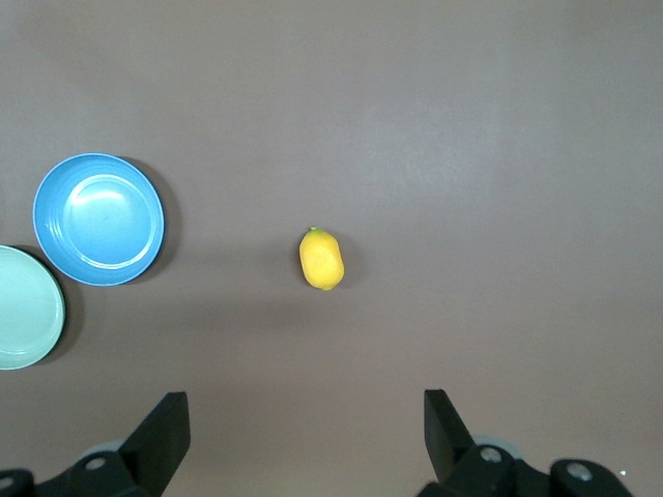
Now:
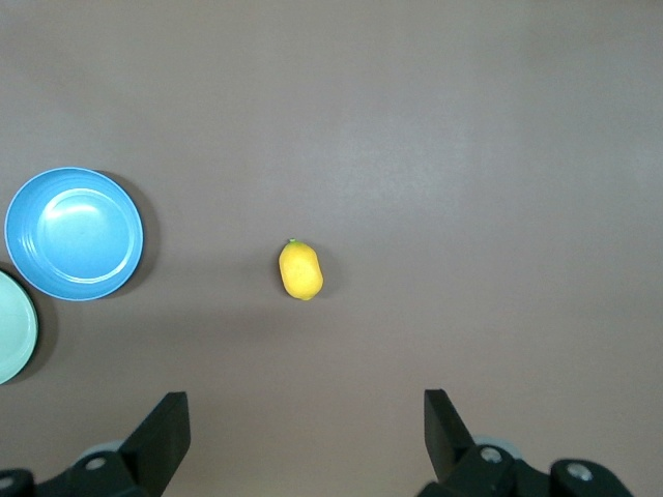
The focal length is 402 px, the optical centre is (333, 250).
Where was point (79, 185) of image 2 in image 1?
[103, 171]
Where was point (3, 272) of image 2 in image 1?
[32, 257]
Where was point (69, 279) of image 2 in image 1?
[94, 264]
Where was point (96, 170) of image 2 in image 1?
[119, 156]
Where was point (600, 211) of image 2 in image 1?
[647, 201]
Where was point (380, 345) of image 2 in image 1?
[403, 338]
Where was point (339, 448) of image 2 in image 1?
[358, 442]
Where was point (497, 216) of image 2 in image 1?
[531, 206]
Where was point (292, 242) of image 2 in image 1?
[313, 230]
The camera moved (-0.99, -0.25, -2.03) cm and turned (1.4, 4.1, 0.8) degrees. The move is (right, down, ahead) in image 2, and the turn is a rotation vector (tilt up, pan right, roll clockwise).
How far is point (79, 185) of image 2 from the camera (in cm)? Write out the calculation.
Same point in image 1: (103, 171)
Lens distortion: small
Without the rotation = (103, 171) rotated by (-1.4, -4.1, -0.8) degrees = (63, 181)
Shift in x = 63 - 79 = -16 px
Pixels from centre = 63 - 333 = -270 px
Depth = (focal length * move right - pixels from centre * move ahead) / shift = (402 * (-0.99) - (-270) * (-2.03)) / (-16) = (-397.98 - 548.1) / (-16) = -946.08 / (-16) = 59.1 cm
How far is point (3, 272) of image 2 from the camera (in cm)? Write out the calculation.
Same point in image 1: (32, 257)
Lens distortion: small
Without the rotation = (32, 257) rotated by (-1.4, -4.1, -0.8) degrees = (-16, 272)
Shift in x = -16 - 3 = -19 px
Pixels from centre = -16 - 333 = -349 px
Depth = (focal length * move right - pixels from centre * move ahead) / shift = (402 * (-0.99) - (-349) * (-2.03)) / (-19) = (-397.98 - 708.47) / (-19) = -1106.45 / (-19) = 58.2 cm
